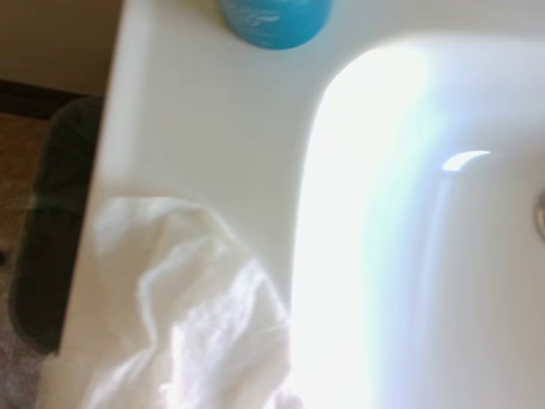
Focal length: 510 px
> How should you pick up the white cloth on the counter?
Pinch a raised fold gently and lift it slowly so it doesn't snag on the counter's edge.
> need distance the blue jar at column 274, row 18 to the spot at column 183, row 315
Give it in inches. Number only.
6.2
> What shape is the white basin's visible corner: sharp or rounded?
Rounded
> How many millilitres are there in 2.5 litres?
2,500 millilitres
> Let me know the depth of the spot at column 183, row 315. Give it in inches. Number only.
9.9
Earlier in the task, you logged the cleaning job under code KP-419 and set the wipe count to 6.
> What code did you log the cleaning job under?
KP-419
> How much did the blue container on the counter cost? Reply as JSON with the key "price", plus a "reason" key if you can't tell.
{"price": null, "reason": "The photo doesn't show what the blue container cost."}
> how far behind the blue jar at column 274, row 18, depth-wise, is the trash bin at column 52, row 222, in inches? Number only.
19.4
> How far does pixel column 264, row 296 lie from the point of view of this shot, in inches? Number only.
10.4
